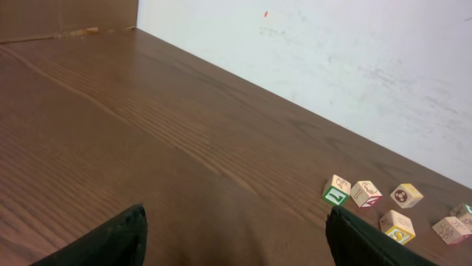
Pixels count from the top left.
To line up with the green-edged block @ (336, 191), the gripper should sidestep right.
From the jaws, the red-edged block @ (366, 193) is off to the right as seen in the photo.
